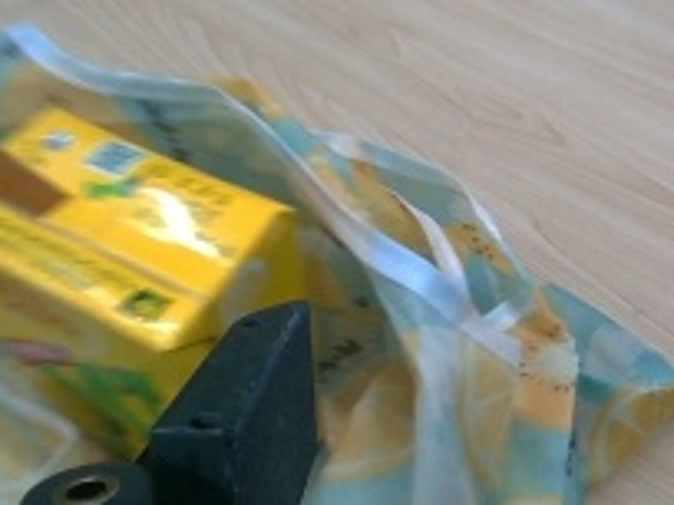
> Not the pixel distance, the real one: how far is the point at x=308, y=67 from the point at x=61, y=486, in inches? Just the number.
12
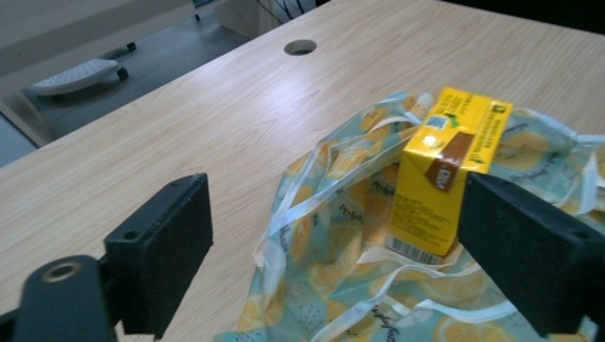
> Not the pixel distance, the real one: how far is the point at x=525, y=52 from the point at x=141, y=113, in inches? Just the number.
20
